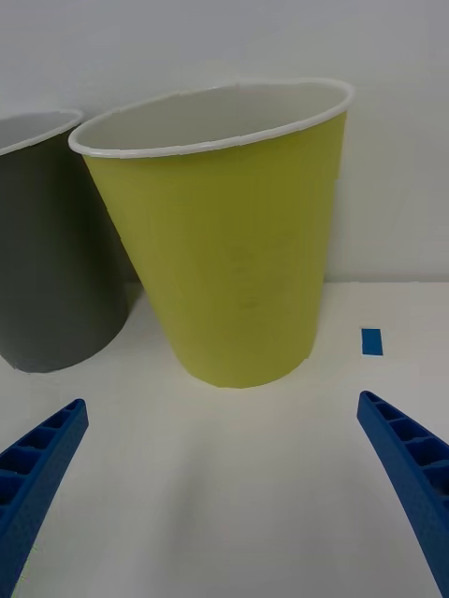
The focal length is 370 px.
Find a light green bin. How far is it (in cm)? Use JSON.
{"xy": [235, 234], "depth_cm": 23.6}
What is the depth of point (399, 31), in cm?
29.6
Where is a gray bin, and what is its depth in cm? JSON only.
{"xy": [47, 252], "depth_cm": 32.8}
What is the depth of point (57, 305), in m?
0.360
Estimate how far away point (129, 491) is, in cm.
28.7
